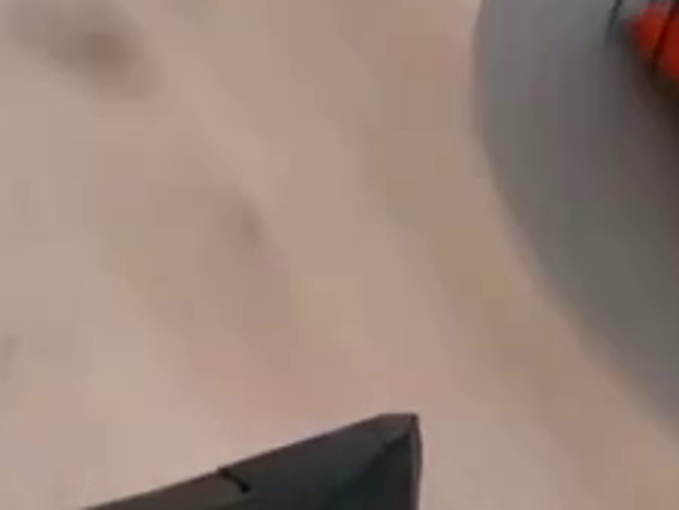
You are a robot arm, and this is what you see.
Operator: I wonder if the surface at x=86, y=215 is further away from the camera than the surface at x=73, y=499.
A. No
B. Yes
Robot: B
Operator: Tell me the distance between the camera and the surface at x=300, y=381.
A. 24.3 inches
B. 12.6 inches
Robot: B
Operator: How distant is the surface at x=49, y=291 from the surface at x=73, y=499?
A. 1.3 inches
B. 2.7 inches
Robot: B
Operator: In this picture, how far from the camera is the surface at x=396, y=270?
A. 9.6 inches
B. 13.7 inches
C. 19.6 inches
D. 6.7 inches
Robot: B
